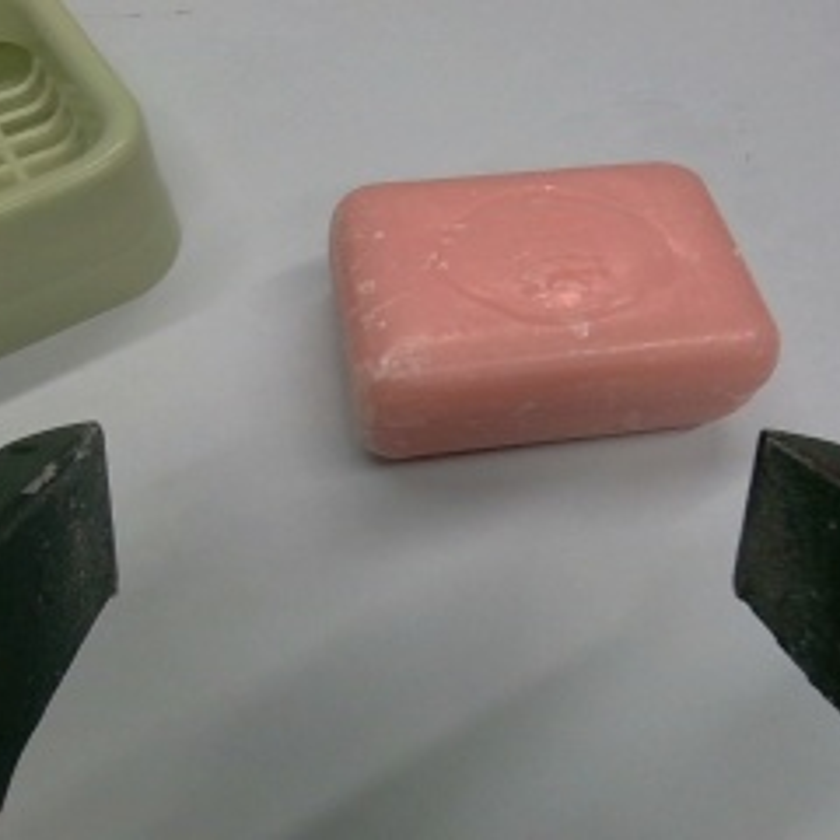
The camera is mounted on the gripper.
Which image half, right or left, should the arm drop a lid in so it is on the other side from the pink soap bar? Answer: Left.
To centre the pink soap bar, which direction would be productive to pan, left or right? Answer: Right.
